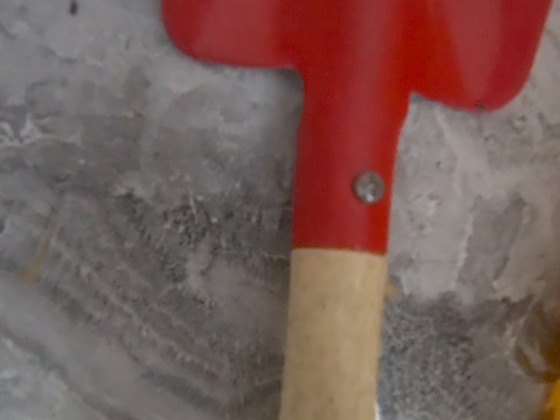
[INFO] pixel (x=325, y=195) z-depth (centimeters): 8
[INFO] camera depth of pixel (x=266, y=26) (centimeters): 9
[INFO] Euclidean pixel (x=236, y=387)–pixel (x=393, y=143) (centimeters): 5
